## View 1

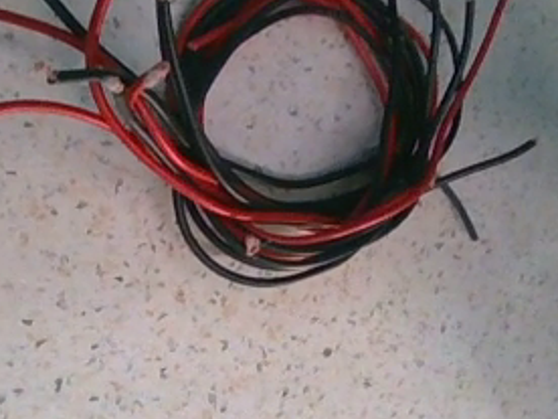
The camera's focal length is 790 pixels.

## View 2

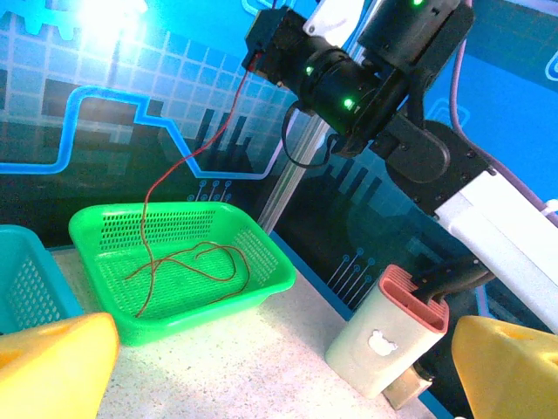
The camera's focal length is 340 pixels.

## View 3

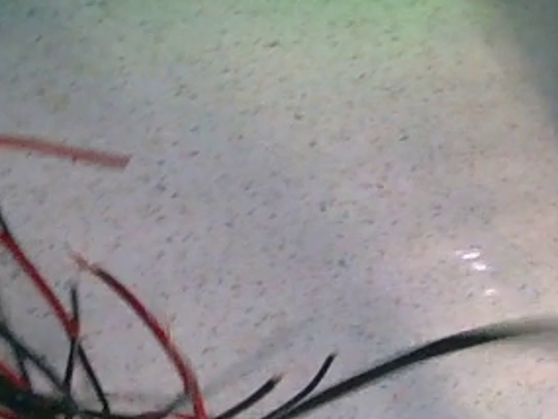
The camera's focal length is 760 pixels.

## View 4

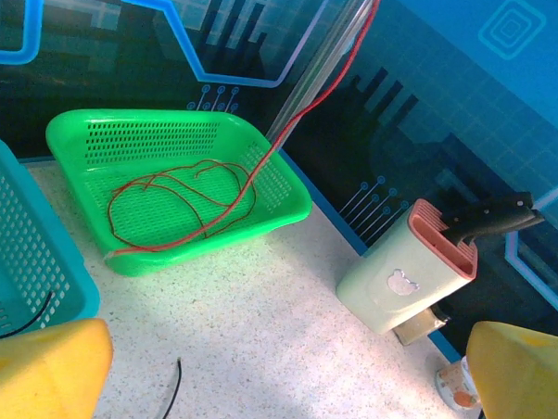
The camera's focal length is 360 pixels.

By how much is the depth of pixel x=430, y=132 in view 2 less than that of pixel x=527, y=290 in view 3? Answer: 248 millimeters
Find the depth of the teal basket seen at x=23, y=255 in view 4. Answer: 382 millimeters
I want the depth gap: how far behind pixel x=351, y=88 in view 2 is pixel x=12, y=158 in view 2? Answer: 206 millimeters
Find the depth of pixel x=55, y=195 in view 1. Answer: 238 millimeters
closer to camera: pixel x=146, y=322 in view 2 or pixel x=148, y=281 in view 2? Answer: Pixel x=146, y=322 in view 2
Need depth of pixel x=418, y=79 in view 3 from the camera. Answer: 496 millimeters
